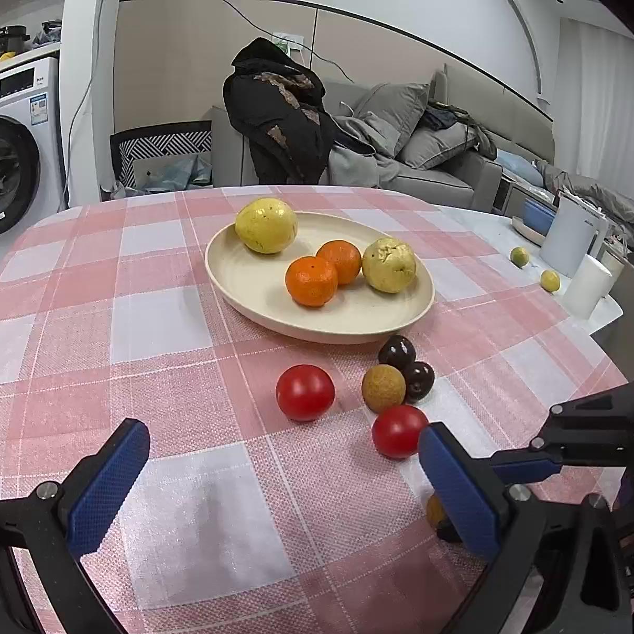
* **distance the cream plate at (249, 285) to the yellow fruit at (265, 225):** 6 cm
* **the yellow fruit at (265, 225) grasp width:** 5 cm
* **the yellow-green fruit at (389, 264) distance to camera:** 24 cm
